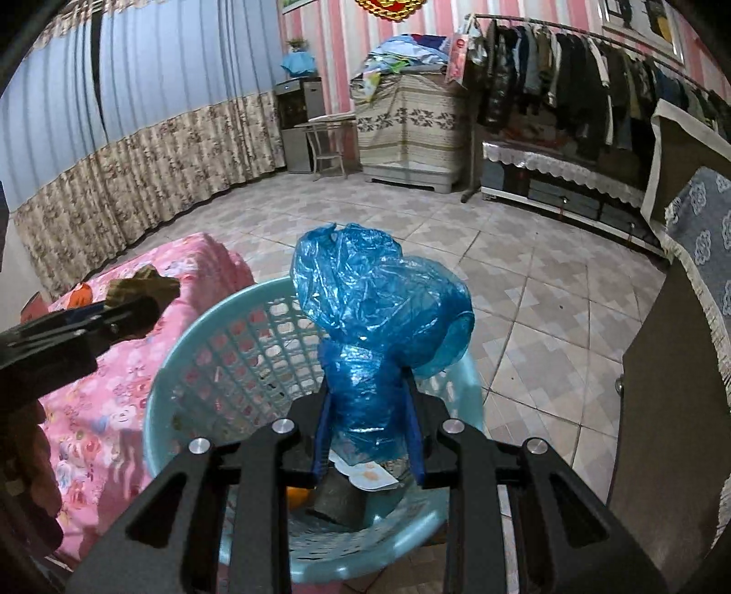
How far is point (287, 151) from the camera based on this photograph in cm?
257.8

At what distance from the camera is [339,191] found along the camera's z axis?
6.546ft

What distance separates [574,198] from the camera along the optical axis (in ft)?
4.30

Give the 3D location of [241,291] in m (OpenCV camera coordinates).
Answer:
(-0.118, -0.008, 0.249)

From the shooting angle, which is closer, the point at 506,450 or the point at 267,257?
the point at 506,450

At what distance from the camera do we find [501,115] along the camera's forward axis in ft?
3.91

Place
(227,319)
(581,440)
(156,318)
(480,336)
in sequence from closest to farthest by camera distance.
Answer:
(156,318)
(227,319)
(581,440)
(480,336)

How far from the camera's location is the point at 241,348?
260mm

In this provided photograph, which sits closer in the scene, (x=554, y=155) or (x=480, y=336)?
(x=480, y=336)

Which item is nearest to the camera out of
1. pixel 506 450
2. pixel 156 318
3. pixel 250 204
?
pixel 506 450

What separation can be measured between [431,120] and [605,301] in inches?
57.30

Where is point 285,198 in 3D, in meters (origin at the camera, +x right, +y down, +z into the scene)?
(-0.623, -0.783, 2.016)

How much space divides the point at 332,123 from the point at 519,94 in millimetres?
1670

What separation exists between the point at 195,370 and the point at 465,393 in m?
0.22

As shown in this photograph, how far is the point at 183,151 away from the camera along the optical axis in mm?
1869

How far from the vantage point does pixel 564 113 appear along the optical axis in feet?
3.30

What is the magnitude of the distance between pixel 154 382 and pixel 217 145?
277.5cm

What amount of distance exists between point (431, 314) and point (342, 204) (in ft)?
5.82

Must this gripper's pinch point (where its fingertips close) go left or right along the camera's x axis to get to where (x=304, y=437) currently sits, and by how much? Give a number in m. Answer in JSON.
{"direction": "left", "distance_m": 0.020}

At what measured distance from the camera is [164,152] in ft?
5.65

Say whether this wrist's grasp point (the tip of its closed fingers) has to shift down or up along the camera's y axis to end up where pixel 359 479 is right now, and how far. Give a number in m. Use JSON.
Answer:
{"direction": "down", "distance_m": 0.151}

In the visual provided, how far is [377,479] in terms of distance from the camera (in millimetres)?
253

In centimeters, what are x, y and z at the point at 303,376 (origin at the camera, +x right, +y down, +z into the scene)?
(-7.5, 9.1, 32.2)

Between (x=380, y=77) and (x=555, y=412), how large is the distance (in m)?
2.04

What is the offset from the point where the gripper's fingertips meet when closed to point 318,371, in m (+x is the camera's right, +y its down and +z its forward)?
(-0.059, 0.049, 0.198)

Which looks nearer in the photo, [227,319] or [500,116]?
[227,319]

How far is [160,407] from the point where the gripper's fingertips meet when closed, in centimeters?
16.8
